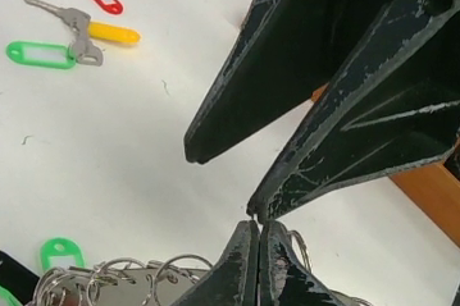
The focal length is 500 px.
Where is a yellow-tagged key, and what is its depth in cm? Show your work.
Location: (99, 30)
Edge pixels: (89, 29), (139, 39)
Apparent size = √((139 - 89)² + (39 - 29)²) = 51 px
Physical size ≈ 4.1 cm
Depth = focal length × physical size / apparent size = 500 × 4.1 / 51 = 40.2 cm
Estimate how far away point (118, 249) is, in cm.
30.2
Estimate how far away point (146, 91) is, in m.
0.406
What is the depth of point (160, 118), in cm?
39.6
